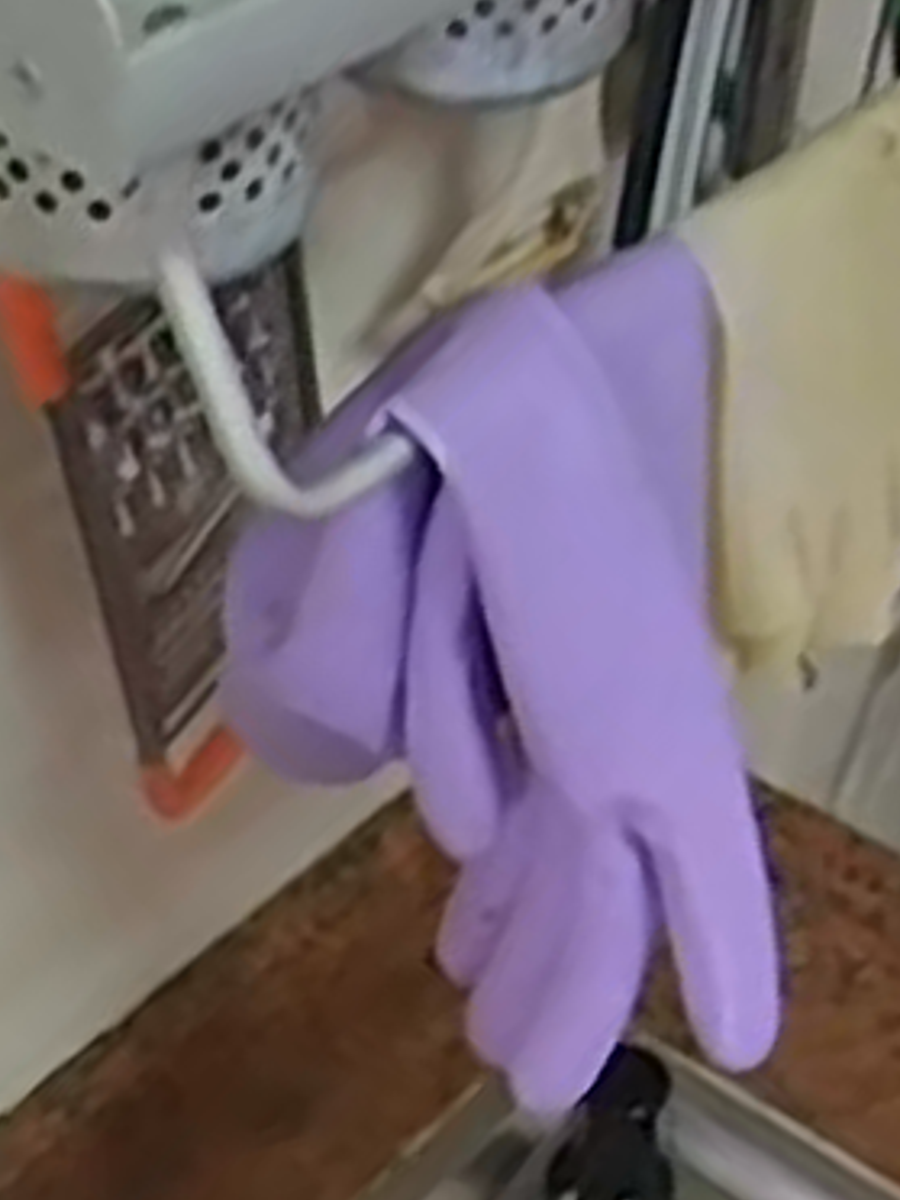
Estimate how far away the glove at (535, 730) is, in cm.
45.1
